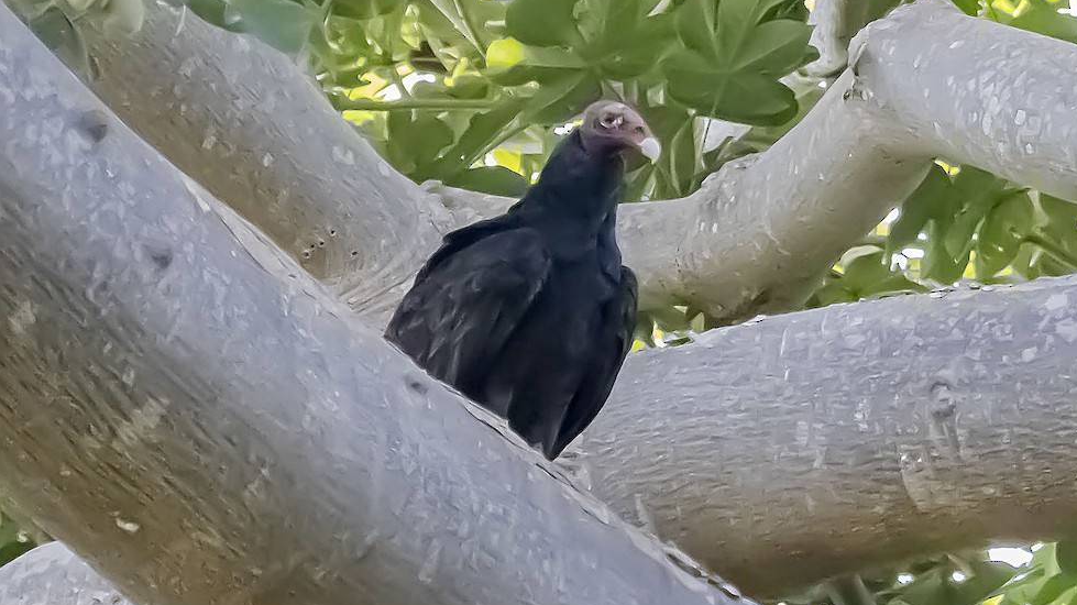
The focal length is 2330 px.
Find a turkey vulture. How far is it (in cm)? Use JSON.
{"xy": [536, 290], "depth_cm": 329.8}
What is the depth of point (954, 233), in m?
3.505
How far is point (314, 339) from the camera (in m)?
2.243
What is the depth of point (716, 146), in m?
3.803
